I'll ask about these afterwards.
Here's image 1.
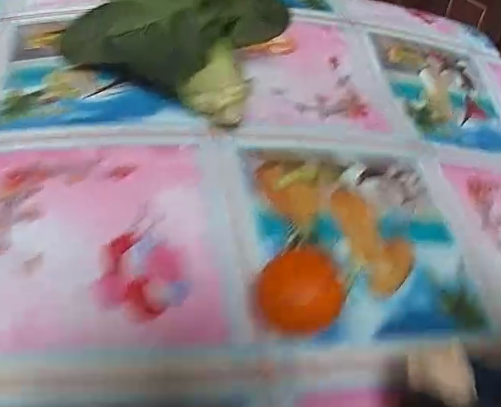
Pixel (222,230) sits 227 mm from the camera.
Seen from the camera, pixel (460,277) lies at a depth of 243 mm.
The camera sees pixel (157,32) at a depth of 263 mm.
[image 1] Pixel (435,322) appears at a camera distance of 218 mm.
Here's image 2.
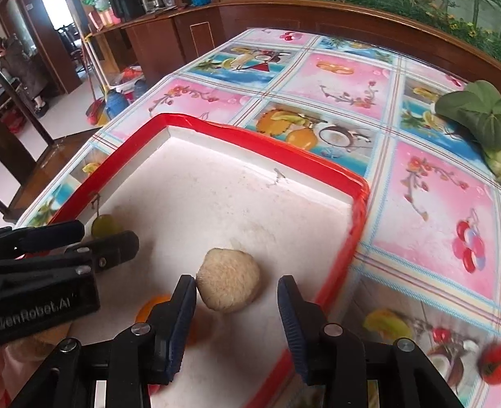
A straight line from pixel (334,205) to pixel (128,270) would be 153 mm long.
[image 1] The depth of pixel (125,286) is 194 mm.
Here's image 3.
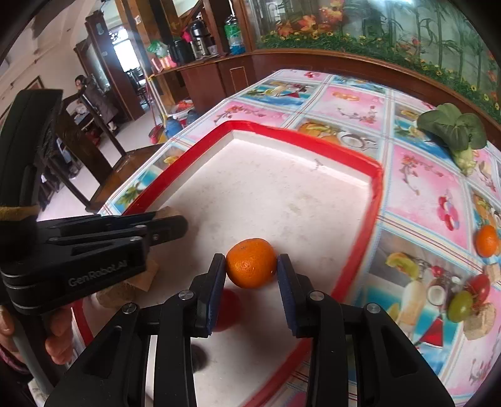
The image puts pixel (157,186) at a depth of 195 mm.
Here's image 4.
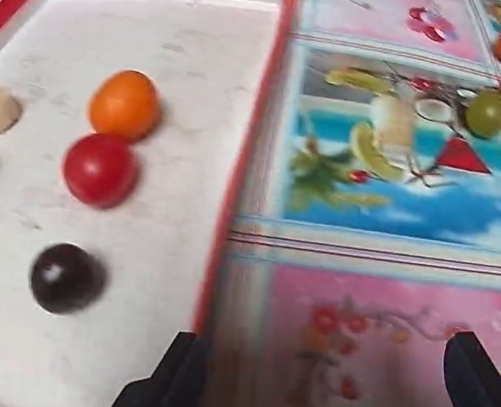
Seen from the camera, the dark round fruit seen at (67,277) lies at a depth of 147 mm.
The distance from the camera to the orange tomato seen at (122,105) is 189 mm.
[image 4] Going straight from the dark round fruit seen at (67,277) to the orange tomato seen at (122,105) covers 81 mm.
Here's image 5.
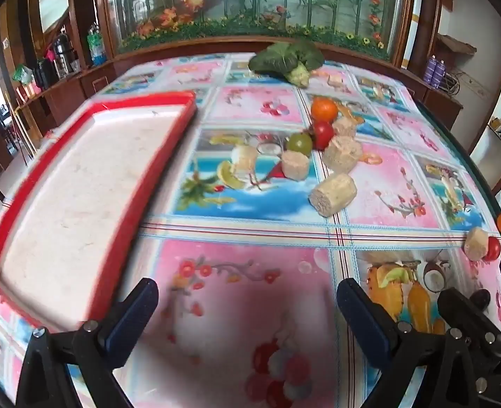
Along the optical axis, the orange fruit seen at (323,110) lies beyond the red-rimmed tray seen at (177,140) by 35 mm.
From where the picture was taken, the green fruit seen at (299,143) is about 193 mm away.
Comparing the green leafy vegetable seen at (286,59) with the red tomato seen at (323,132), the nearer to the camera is the red tomato.
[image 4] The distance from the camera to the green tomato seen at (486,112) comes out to 209 mm.
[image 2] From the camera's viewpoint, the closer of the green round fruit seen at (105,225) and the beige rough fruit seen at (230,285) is the beige rough fruit.
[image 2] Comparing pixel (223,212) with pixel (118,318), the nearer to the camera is pixel (118,318).
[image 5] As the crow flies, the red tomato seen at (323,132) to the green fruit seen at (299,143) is 32 mm.
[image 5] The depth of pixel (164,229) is 154 mm.
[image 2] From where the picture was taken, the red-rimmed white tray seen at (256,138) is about 183 mm away.
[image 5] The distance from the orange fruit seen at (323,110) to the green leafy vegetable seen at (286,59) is 166 mm.
